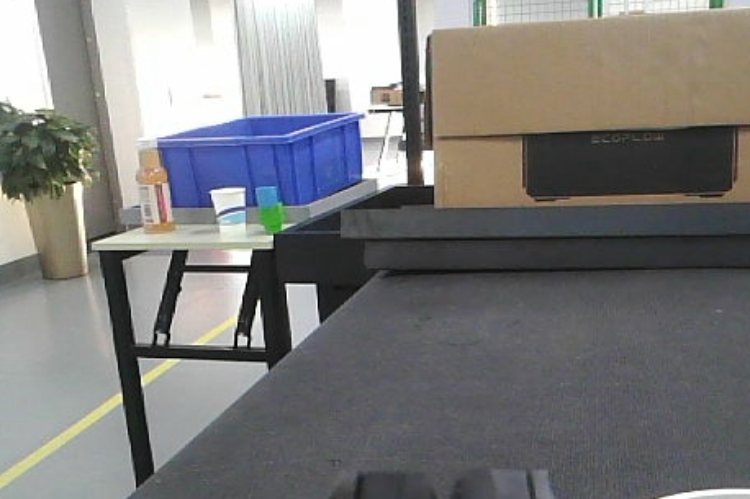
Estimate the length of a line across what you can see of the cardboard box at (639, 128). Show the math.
True size ≈ 22.2 cm
Edge pixels: (637, 15), (641, 201)
Size in the image = √((641 − 637)² + (201 − 15)²) = 186 px
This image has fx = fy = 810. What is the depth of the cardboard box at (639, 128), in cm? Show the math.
Depth = focal length × true size ÷ size in the image = 810 × 22.2 ÷ 186 = 96.7 cm
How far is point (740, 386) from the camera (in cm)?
62.1
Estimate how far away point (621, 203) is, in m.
0.989
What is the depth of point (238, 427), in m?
0.611
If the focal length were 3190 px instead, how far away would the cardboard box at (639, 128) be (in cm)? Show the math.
Depth = focal length × true size ÷ size in the image = 3190 × 22.2 ÷ 186 = 380.7 cm
